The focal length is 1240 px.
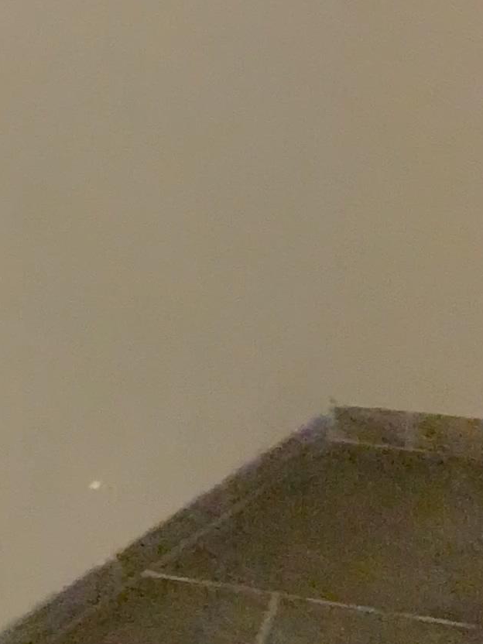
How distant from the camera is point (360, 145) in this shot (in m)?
2.40

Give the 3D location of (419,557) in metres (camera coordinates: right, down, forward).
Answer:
(0.30, 0.40, 2.22)

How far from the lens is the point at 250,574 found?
7.12ft

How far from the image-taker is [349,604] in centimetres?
209

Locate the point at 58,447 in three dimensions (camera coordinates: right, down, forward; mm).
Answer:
(-291, 200, 1982)

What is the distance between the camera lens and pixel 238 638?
2009 mm

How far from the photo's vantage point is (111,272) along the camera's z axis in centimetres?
198

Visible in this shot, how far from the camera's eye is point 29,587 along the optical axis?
2.00 meters

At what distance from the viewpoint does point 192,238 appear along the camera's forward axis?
2.14 meters

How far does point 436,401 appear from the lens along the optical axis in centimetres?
259

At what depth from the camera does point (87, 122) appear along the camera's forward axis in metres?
1.85

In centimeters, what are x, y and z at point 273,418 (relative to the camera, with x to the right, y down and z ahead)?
(6, 19, 251)
